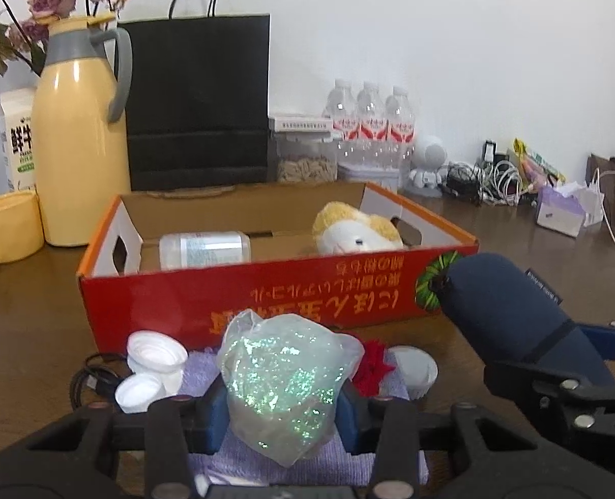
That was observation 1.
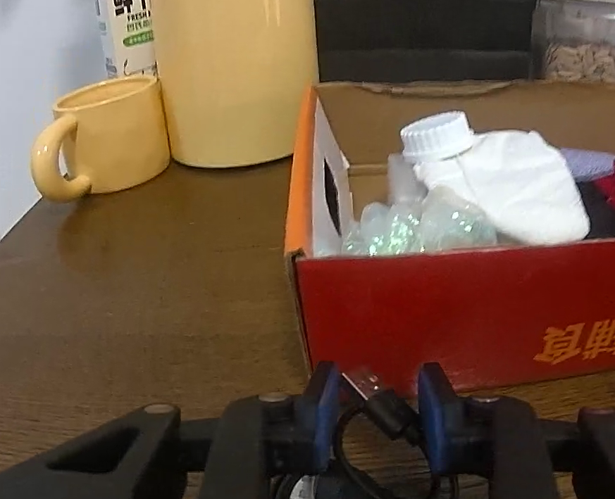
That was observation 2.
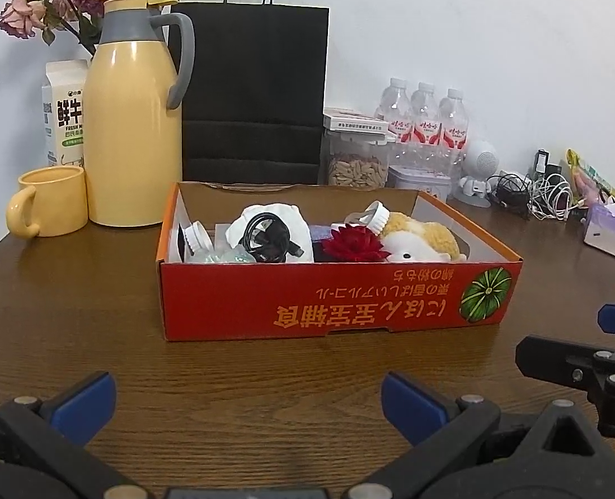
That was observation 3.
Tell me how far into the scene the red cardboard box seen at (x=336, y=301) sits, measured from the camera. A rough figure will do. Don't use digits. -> Three hundred thirty-one millimetres.
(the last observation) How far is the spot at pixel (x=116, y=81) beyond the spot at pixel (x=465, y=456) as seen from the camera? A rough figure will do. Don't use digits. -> Three hundred seventy-eight millimetres.
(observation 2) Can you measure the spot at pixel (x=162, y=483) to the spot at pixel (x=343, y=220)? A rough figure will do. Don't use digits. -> Two hundred twenty-six millimetres.
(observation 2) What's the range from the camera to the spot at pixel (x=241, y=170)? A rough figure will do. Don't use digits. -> Four hundred twenty-five millimetres.
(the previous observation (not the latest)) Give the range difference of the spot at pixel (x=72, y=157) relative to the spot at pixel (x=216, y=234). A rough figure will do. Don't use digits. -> Sixty-five millimetres.
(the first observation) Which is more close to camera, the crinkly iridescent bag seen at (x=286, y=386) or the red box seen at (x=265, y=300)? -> The crinkly iridescent bag.
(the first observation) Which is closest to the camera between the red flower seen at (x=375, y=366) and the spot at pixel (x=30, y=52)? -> The red flower seen at (x=375, y=366).
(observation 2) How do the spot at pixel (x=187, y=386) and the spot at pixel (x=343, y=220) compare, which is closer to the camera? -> The spot at pixel (x=187, y=386).
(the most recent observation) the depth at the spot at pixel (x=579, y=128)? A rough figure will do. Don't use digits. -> Eight hundred seventy-eight millimetres.
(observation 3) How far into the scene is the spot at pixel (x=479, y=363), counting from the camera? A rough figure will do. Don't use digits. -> Three hundred thirty-four millimetres.
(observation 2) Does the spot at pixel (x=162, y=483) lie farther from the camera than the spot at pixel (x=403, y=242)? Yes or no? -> No.
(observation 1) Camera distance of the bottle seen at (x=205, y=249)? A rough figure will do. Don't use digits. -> Three hundred thirty-four millimetres.
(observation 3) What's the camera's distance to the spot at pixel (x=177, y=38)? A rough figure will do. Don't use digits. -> Five hundred seventy-nine millimetres.
